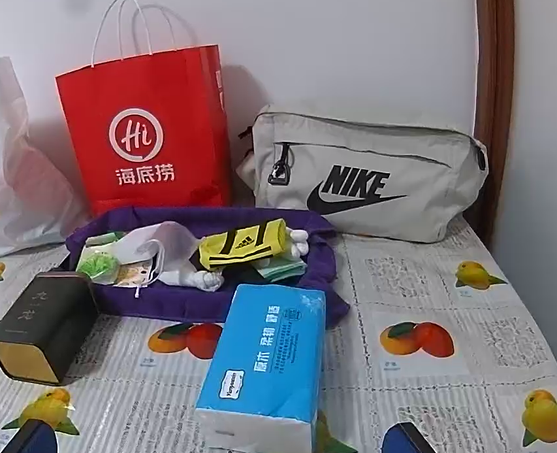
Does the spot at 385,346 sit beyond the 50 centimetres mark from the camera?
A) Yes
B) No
B
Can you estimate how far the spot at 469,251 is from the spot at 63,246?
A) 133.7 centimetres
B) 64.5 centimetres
B
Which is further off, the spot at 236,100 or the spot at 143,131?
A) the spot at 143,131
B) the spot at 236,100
B
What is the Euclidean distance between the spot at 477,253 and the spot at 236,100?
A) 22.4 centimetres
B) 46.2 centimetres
B
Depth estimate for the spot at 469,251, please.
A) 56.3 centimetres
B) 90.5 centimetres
A
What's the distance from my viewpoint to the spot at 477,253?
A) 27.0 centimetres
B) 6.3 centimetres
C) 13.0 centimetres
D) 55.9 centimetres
D
